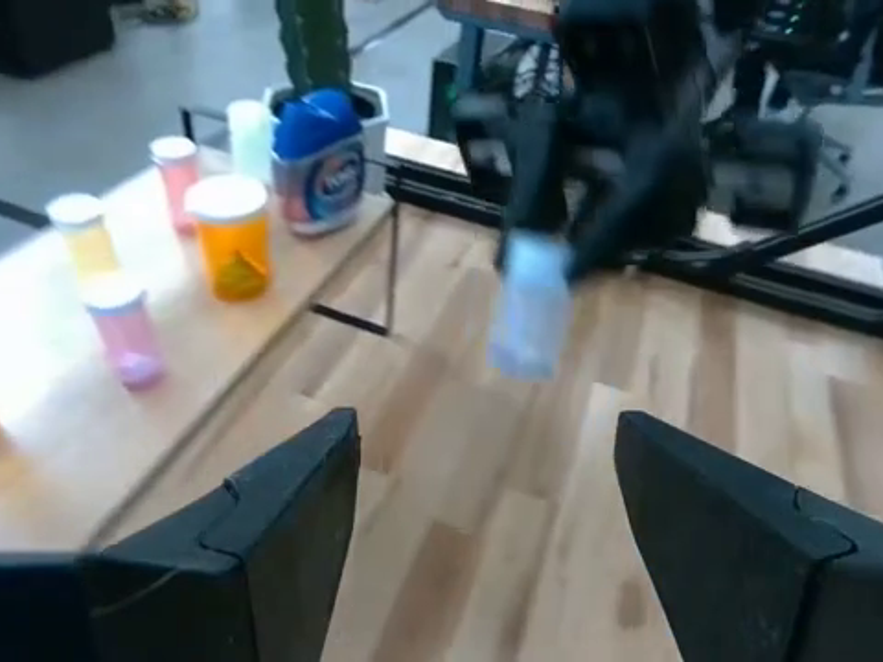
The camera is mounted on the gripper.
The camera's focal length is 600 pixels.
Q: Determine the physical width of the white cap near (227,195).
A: 47 millimetres
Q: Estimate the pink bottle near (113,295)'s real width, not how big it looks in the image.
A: 24 millimetres
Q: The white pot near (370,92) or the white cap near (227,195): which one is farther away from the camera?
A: The white pot
